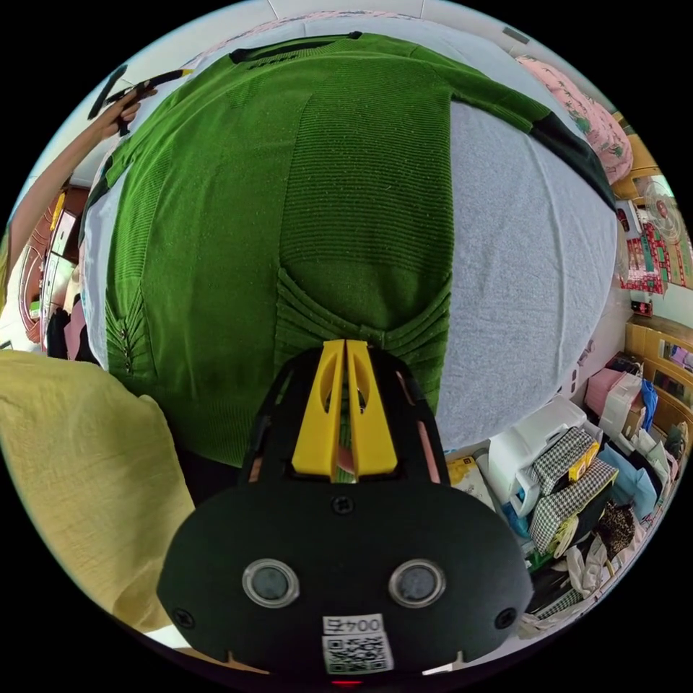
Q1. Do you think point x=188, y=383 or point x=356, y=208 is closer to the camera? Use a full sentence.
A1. Looking at point x=188, y=383 and point x=356, y=208, what sits nearer the lens is point x=356, y=208.

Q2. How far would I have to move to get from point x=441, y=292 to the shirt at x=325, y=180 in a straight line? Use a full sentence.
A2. The estimated distance from the shirt at x=325, y=180 to point x=441, y=292 is 139 mm.

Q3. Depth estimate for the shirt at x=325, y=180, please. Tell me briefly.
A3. The shirt at x=325, y=180 sits 138 mm from the camera.

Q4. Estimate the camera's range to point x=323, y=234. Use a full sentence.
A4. From where the picture was taken, point x=323, y=234 is about 149 mm away.

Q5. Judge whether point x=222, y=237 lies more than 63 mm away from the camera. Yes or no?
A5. yes

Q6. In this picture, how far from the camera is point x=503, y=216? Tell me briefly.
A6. Point x=503, y=216 has a depth from the camera of 136 mm.

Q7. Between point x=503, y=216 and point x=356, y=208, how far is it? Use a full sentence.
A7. Measured in 3D, the distance from point x=356, y=208 to point x=503, y=216 is 149 mm.

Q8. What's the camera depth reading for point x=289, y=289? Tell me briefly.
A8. The picture puts point x=289, y=289 at a depth of 160 mm.

